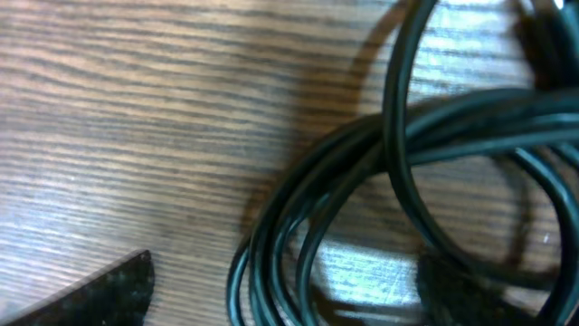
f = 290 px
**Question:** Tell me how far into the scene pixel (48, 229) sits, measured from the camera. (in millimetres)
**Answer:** 121 millimetres

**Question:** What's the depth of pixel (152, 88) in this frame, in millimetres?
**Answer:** 96 millimetres

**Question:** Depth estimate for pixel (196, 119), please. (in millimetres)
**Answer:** 96 millimetres

